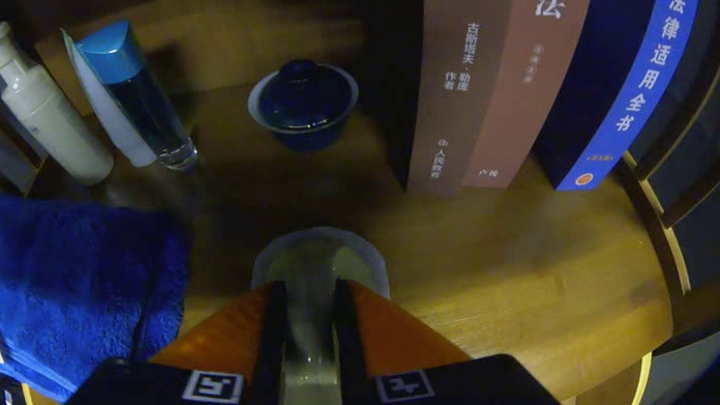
**Who is nearer to the camera, the spot at (394, 190) or the spot at (415, 142)?**
spot at (415, 142)

**Find the countertop. Give the pixel, then the depth in millimeters.**
(522, 275), 188 millimetres

**What's the depth to the spot at (540, 263) (millimeters)? Digits only.**
190

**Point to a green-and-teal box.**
Not in view.

